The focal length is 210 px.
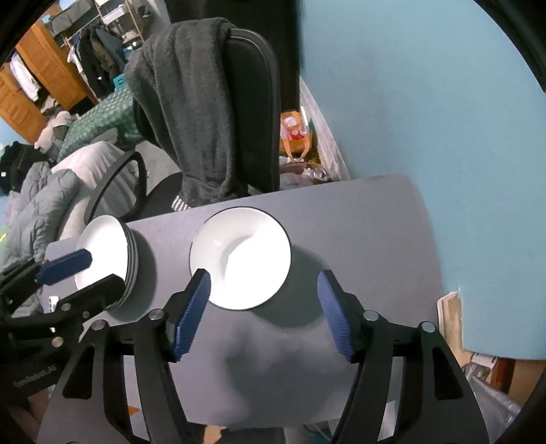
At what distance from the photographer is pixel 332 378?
222 mm

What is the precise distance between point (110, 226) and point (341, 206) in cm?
39.6

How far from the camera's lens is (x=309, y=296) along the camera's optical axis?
0.876ft

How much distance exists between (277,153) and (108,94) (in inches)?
81.67

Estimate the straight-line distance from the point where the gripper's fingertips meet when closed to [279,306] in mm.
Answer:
160

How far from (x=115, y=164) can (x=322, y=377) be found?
2.297ft

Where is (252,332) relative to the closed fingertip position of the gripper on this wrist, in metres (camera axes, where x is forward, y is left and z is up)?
(0.131, 0.018, -0.114)

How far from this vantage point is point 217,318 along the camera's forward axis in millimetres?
272

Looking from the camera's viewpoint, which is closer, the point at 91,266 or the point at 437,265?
the point at 437,265

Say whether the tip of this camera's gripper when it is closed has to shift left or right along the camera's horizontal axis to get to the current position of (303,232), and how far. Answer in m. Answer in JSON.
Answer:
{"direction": "right", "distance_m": 0.054}

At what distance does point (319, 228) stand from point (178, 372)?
0.312 m

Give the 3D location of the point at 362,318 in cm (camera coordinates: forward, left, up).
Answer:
(7.2, -4.0, -3.9)

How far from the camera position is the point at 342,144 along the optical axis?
599 millimetres

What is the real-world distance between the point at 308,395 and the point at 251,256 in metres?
0.219

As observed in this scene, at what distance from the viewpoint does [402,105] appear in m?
0.257

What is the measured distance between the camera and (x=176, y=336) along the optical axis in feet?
0.218

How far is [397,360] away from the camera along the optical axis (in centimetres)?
21.5

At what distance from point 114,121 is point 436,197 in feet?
5.427

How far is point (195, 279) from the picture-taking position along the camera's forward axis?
100mm

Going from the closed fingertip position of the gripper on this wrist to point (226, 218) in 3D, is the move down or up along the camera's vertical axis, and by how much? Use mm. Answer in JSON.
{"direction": "up", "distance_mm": 41}

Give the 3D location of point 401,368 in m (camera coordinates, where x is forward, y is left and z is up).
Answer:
(0.207, -0.203, -0.216)

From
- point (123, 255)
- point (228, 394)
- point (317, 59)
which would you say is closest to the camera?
point (228, 394)

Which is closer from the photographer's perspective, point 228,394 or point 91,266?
point 228,394

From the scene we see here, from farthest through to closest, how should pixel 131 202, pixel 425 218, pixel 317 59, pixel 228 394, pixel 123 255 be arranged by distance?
1. pixel 131 202
2. pixel 317 59
3. pixel 123 255
4. pixel 425 218
5. pixel 228 394

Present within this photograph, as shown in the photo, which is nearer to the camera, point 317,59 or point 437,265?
point 437,265

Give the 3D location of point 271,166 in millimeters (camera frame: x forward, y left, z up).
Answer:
(317, -10, 86)

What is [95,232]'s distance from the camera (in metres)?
0.309
